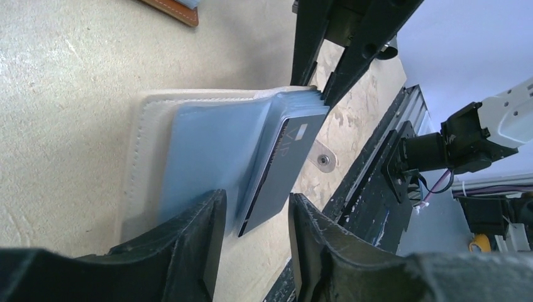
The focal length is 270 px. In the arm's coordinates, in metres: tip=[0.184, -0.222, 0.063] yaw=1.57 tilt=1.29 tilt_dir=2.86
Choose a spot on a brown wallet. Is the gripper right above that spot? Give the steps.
Brown wallet: pixel (189, 17)
Spot straight below the gripper: (235, 201)
Offset right in the image ≈ -0.033 m
Offset up in the image ≈ 0.135 m
Image right, in the arm's axes = (cos(yaw), sin(yaw)) = (cos(1.57), sin(1.57)) = (0.001, 1.000)
Image up, in the arm's axes = (-sin(yaw), cos(yaw)) = (-1.000, 0.001)
Move = offset right * image right + offset up * image up = -0.033 * (0.001, 1.000) + 0.135 * (-1.000, 0.001) = (-0.135, -0.033) m
New position = tip + move = (0.184, -0.222) + (-0.135, -0.033) = (0.049, -0.255) m
Length of the move = sqrt((-0.135)^2 + (-0.033)^2) = 0.139 m
Lined up (within 0.02 m)? 0.139 >= 0.02, so no
